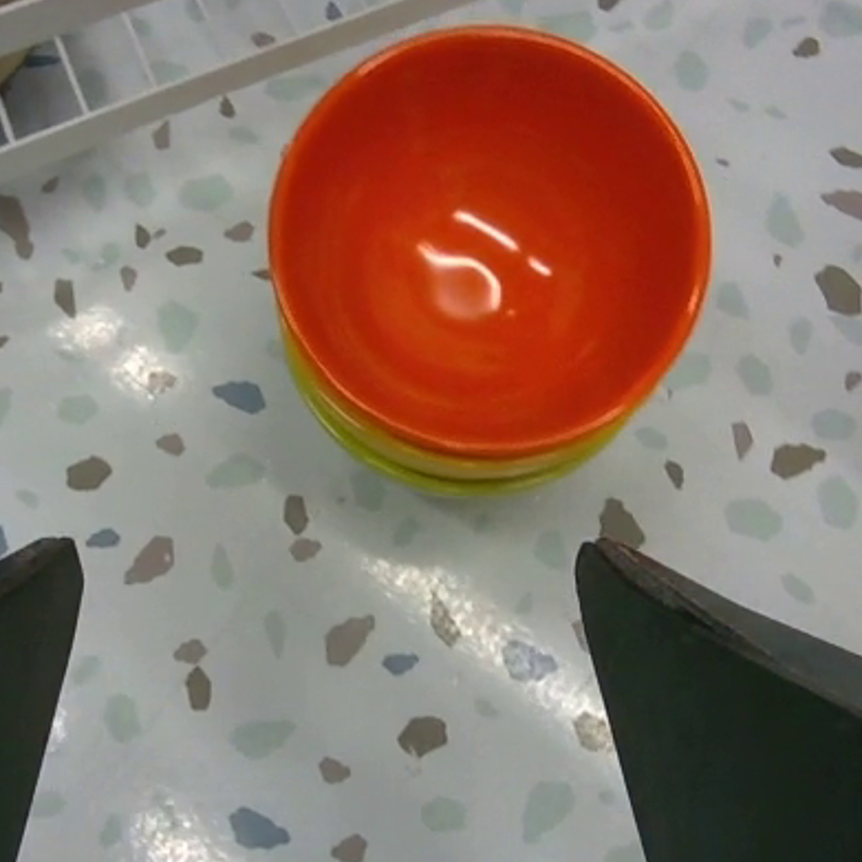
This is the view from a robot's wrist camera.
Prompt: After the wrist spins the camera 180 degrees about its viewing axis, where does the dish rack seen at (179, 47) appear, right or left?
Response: Right.

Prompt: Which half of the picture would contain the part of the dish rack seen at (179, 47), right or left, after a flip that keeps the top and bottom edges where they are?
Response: Right.

